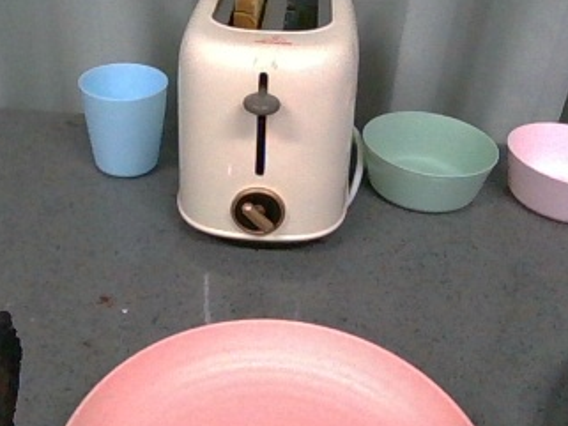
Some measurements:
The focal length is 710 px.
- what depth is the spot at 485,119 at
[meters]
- About 0.73 m from the camera.
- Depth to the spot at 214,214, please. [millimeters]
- I'd say 536 mm.
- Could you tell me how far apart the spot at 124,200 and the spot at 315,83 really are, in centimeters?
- Around 23 cm.
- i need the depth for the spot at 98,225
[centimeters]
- Roughly 58 cm.
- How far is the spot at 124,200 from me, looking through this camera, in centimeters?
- I'd say 61 cm.
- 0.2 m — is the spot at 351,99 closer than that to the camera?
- no
